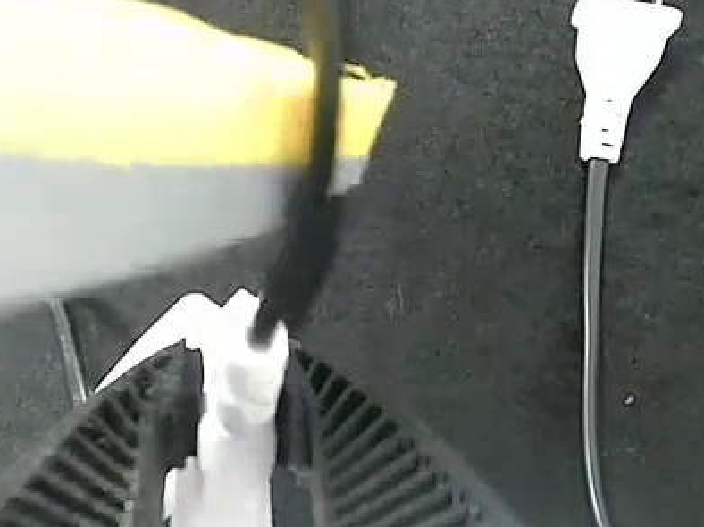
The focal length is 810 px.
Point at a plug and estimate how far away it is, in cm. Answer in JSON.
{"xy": [620, 33], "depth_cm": 19.6}
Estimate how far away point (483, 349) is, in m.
0.192
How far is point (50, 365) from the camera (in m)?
0.207
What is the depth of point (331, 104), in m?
0.084
